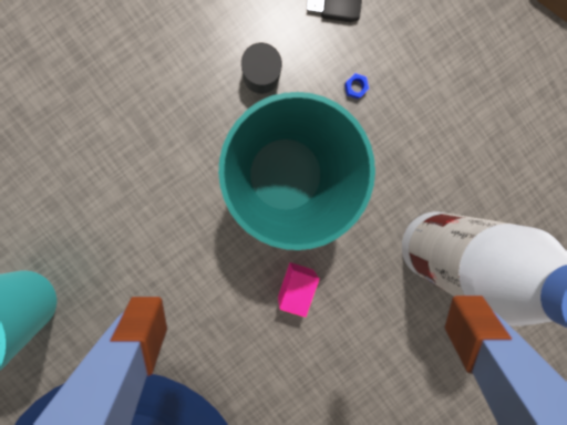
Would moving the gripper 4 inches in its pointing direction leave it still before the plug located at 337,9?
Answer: yes
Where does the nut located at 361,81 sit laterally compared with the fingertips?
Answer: That's 2.2 inches to the right.
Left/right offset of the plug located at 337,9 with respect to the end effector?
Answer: 1.4 inches to the right, approximately.
